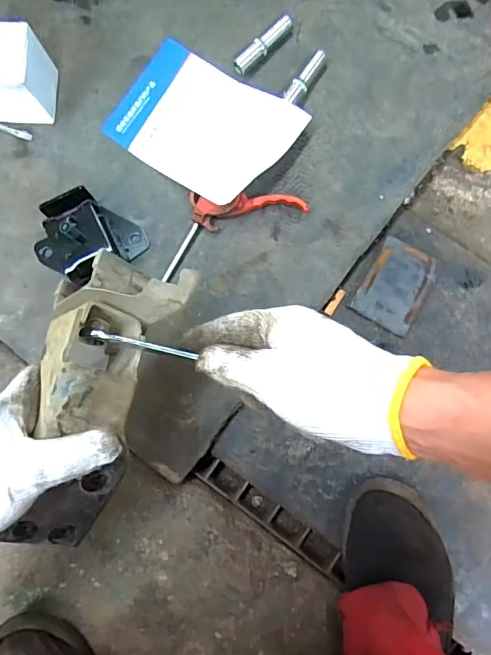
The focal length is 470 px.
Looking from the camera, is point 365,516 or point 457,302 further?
point 457,302

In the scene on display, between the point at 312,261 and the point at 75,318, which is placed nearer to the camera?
the point at 75,318

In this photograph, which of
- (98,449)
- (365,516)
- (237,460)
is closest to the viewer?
(98,449)

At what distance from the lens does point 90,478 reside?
362mm

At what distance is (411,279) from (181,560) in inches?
15.92

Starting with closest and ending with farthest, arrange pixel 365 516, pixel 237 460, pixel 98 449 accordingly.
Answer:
pixel 98 449 < pixel 365 516 < pixel 237 460

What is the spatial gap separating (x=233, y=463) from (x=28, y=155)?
43.1 cm

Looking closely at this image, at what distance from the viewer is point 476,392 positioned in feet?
0.778

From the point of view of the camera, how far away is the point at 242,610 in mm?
500

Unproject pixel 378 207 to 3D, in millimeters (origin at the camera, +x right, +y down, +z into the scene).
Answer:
(150, -136, 526)

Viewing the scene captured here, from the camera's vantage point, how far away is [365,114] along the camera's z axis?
0.523 metres

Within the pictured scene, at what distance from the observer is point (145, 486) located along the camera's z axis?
516 millimetres

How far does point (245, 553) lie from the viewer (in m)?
0.509

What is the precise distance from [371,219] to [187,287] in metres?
0.264

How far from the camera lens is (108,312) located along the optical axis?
0.372 m

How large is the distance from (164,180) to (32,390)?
11.76 inches

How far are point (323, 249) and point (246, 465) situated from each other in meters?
0.257

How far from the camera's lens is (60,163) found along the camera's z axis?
1.806ft

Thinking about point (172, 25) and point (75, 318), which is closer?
point (75, 318)

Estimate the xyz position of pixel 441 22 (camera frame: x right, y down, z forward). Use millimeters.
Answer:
(221, -344, 525)

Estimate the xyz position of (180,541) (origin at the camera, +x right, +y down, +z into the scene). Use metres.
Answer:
(-0.072, 0.236, 0.513)

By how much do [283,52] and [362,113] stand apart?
11.9 centimetres

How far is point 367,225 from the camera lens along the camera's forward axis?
1.726 feet
